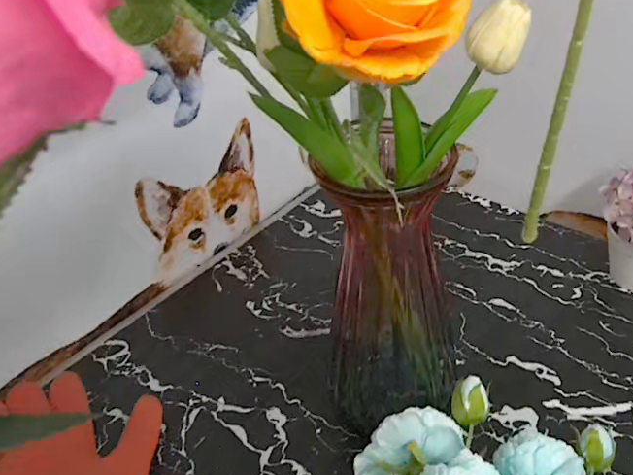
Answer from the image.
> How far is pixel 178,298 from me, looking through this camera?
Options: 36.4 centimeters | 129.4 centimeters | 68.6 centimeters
68.6 centimeters
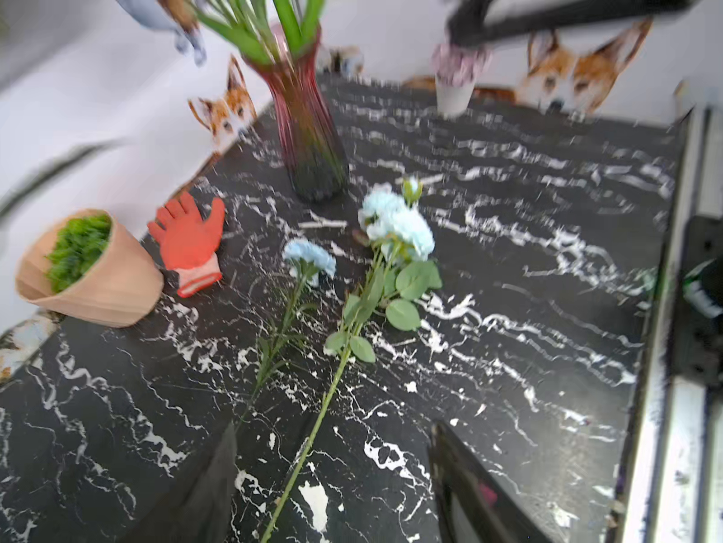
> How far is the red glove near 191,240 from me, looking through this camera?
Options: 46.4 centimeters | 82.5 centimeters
46.4 centimeters
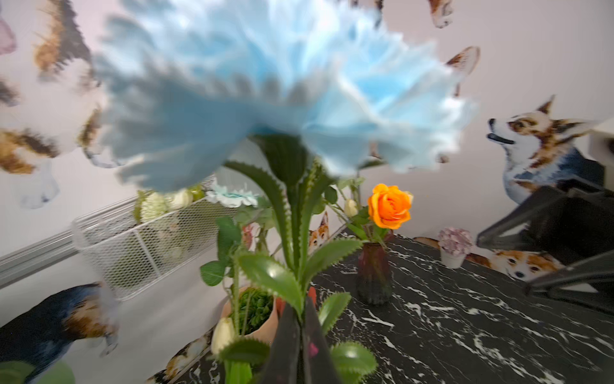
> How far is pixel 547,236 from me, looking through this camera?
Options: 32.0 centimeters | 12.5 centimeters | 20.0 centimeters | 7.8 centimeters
20.0 centimeters
